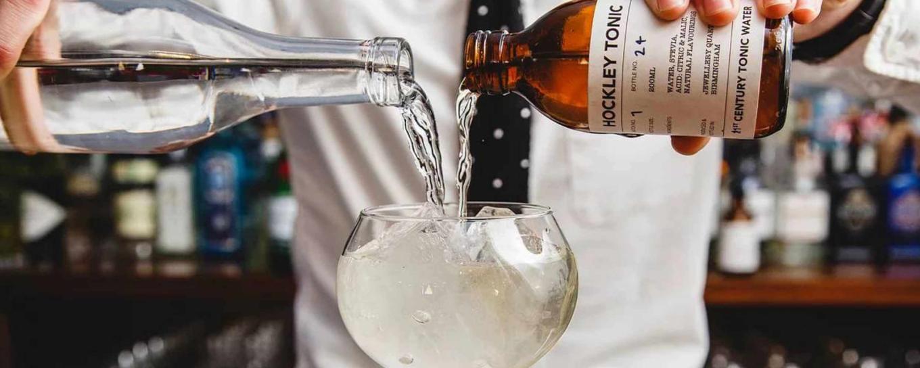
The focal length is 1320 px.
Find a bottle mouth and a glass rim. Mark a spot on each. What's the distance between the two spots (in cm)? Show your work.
Bottle mouth: at (388, 69), depth ≈ 58.9 cm
Glass rim: at (502, 204), depth ≈ 60.4 cm
Offset in the image plane ≈ 7.9 cm
Depth offset = 60.4 - 58.9 = 1.5 cm
Distance = sqrt(offset in the image plane^2 + depth offset^2) = sqrt(7.9^2 + 1.5^2) = 8.0 cm
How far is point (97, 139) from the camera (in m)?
0.642
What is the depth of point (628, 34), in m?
0.565
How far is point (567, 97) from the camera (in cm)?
61.3
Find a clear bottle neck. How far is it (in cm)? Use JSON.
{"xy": [340, 73], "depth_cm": 59.8}
